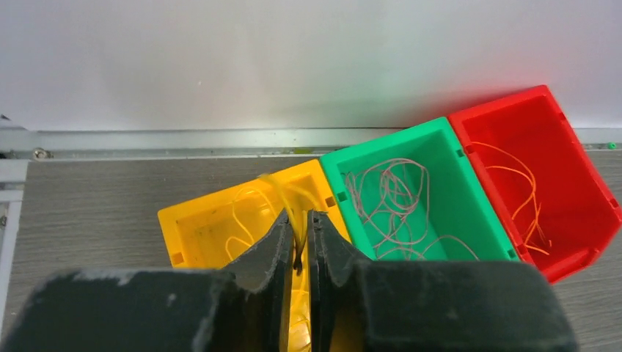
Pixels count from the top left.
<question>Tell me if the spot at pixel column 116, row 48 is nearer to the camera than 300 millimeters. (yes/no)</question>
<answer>Yes.</answer>
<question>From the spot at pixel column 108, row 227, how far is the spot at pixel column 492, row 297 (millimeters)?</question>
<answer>It comes to 315 millimeters.</answer>
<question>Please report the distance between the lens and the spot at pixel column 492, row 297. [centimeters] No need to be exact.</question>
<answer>I'd say 3 centimeters.</answer>
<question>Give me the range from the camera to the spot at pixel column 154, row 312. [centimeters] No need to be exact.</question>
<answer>That's 3 centimeters.</answer>
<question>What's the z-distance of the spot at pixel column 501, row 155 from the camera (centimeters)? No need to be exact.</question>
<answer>The camera is 35 centimeters from the spot at pixel column 501, row 155.</answer>
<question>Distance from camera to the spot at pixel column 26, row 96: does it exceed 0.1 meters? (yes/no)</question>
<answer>Yes.</answer>
